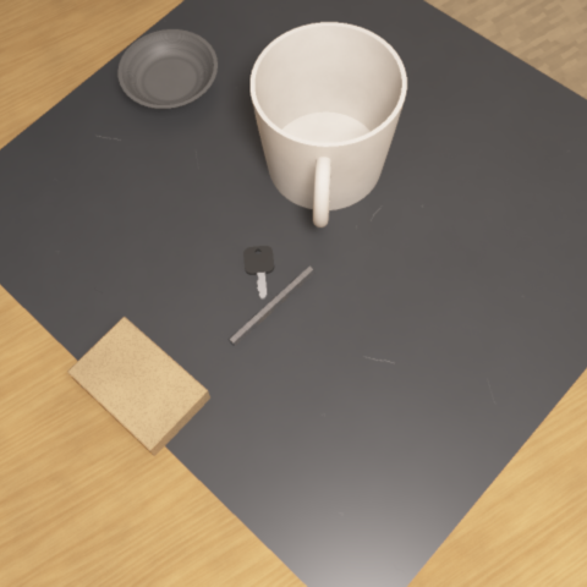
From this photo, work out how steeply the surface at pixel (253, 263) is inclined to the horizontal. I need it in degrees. about 0 deg
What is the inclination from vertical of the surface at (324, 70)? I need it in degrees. about 5 deg
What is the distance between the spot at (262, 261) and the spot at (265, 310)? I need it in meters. about 0.038m
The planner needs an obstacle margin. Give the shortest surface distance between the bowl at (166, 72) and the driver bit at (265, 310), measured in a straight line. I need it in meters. about 0.158m
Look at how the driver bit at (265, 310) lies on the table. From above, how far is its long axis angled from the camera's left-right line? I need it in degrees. about 45 deg
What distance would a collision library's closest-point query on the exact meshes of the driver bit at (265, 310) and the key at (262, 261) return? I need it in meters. about 0.005m
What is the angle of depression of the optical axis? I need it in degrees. about 65 deg
